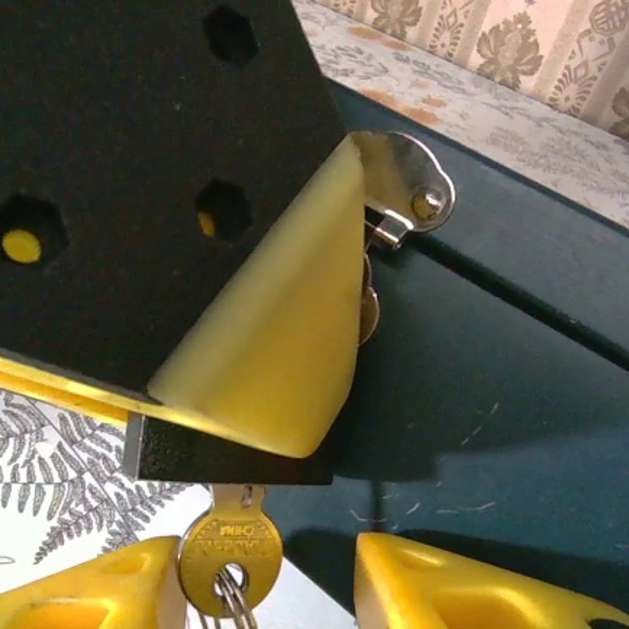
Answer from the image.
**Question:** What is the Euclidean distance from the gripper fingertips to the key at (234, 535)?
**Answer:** 0.5 inches

